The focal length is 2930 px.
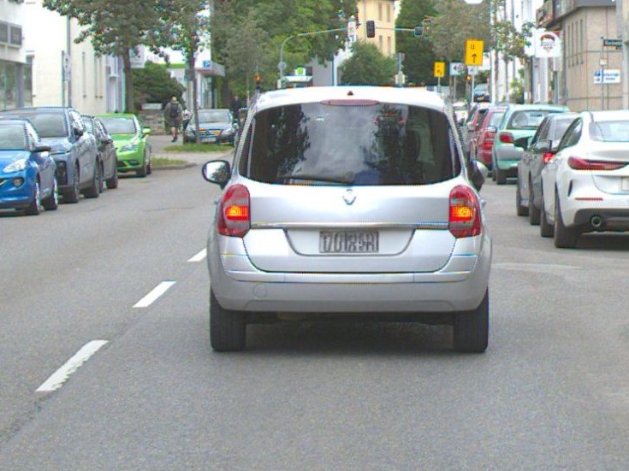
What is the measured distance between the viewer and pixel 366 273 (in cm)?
1635

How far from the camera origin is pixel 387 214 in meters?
16.4

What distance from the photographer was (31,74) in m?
73.8

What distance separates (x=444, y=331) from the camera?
1711 centimetres

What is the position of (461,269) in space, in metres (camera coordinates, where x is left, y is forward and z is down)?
(-0.82, 16.39, 0.19)

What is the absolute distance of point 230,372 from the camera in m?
16.6

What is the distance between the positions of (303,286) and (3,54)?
165ft

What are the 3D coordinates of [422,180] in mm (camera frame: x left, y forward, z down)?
(-606, 16426, -305)

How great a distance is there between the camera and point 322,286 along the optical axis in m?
16.4

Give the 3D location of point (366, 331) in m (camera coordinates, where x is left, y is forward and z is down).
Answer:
(-0.30, 17.13, 0.56)

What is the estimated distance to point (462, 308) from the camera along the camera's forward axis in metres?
16.4

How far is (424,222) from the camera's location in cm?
1640

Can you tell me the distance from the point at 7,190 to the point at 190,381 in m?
27.5

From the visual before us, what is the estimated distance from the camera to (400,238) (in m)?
16.4
